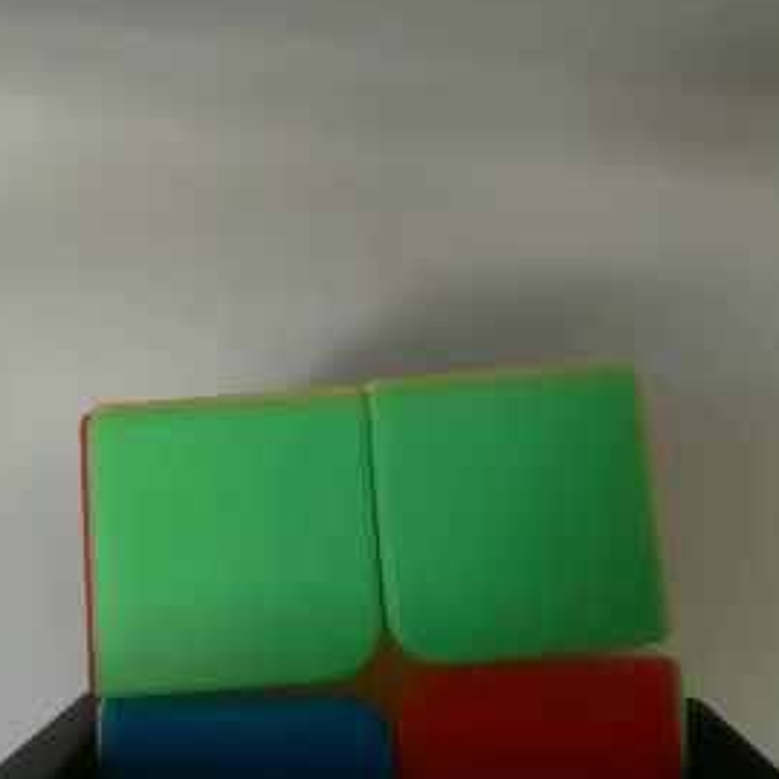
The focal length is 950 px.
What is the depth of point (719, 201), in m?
0.180
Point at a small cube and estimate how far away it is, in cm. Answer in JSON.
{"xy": [508, 450], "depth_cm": 8.4}
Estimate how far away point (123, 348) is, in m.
0.165
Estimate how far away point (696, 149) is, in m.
0.183
